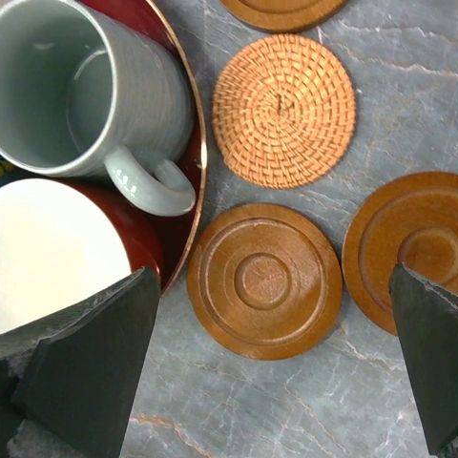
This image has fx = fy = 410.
Q: Sideways adjustment for the grey-blue cup at pixel (80, 91)?
A: left by 14.1 centimetres
Q: What is the forward (approach-axis) distance from the jaw tips to the woven coaster at pixel (284, 109)?
A: 15.0 centimetres
Q: Can you see if the wide white cup at pixel (42, 253) is left of the fingertips?
A: yep
Q: Question for the scene: gripper goes 10 centimetres ahead in its facing direction — is the grey-blue cup at pixel (80, 91) still beyond it?
A: yep
Q: How far forward, along the gripper's axis, is the wide white cup at pixel (42, 253) from the tips of the jaws?
A: 5.7 centimetres
